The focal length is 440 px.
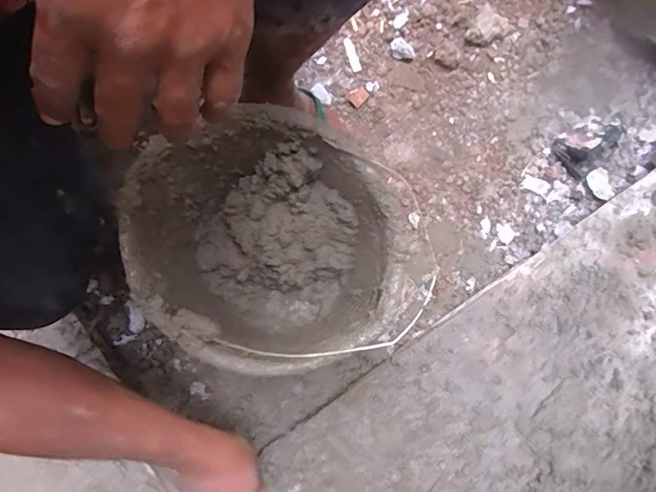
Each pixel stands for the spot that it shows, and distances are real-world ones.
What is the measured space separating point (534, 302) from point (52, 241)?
1.965 feet

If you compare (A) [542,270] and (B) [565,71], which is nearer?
(A) [542,270]

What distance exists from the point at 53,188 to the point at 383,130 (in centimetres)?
47.9

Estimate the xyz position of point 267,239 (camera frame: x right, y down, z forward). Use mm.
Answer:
(-77, -8, 571)

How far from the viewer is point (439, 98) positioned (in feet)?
2.406

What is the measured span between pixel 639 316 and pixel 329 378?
44.8cm

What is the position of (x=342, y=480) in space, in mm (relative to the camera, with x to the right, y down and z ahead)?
(20, 312, 573)

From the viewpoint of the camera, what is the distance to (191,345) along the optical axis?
1.430ft

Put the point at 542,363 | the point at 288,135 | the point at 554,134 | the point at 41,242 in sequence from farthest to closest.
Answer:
the point at 554,134 > the point at 542,363 > the point at 288,135 > the point at 41,242

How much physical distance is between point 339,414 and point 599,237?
1.471 ft

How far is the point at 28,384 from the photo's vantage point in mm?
352

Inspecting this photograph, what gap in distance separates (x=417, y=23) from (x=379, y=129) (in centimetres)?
18.9

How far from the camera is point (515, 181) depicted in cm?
71.5

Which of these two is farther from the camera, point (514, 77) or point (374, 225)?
point (514, 77)

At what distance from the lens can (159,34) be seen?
0.614 feet

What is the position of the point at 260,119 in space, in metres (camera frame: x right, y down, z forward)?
(-0.075, -0.141, 0.507)

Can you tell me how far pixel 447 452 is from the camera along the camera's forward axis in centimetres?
58.7

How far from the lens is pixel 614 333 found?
0.616 meters

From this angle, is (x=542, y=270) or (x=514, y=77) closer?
(x=542, y=270)

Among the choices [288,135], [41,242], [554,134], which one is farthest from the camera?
[554,134]

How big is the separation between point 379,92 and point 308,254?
31.7cm

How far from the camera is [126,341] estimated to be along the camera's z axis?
0.631 meters

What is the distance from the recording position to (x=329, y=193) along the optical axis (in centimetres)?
56.2
